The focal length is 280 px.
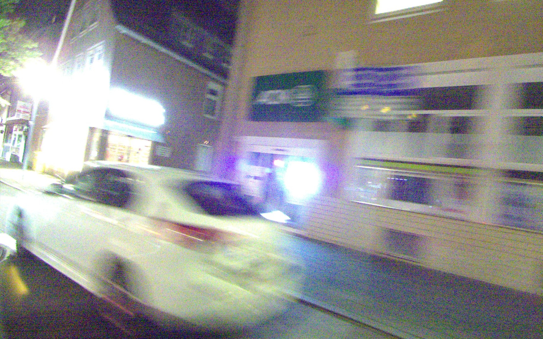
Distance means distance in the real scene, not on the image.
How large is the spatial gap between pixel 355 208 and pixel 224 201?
4.80 meters

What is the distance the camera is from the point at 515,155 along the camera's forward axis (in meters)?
5.83

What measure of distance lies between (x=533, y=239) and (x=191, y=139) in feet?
46.6

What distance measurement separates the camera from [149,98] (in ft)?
44.2

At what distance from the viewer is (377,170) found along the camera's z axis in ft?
23.8

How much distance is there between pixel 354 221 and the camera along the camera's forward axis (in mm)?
7289

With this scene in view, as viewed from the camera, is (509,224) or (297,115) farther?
(297,115)

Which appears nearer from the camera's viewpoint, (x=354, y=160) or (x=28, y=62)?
(x=354, y=160)

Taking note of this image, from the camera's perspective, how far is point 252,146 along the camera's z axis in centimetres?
946

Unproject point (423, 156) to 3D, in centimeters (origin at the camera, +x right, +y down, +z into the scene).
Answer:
(362, -49, 671)

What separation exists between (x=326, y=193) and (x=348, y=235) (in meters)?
1.22

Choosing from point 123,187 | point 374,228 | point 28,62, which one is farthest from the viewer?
point 28,62

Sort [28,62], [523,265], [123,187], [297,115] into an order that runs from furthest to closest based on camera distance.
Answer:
[28,62] → [297,115] → [523,265] → [123,187]

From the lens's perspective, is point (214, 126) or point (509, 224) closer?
point (509, 224)

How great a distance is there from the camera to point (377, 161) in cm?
706

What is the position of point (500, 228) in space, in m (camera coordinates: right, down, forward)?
(4.66, 1.01, 5.71)

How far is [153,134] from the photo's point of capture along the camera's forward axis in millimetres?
13699

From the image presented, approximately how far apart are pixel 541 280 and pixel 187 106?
1488 cm

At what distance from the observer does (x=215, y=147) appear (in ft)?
55.1

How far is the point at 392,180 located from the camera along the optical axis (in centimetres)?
697

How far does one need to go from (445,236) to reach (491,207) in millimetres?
1046

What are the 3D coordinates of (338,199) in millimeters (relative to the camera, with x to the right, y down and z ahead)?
(1779, 590, 7572)

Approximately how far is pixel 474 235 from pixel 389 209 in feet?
5.69
